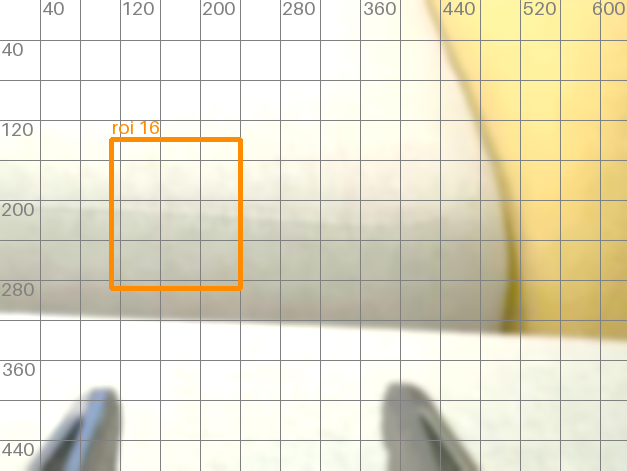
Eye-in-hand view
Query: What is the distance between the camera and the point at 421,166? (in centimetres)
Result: ~44 cm.
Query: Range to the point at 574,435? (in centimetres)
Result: ~24 cm.
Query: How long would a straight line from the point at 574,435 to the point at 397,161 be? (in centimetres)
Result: ~24 cm.
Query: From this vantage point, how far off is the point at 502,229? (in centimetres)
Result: ~42 cm.
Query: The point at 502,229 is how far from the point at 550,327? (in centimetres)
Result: ~7 cm.
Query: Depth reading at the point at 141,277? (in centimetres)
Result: ~41 cm.
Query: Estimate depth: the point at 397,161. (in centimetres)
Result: ~44 cm.
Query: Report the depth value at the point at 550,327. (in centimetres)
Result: ~40 cm.
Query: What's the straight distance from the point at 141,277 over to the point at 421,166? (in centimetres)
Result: ~19 cm.
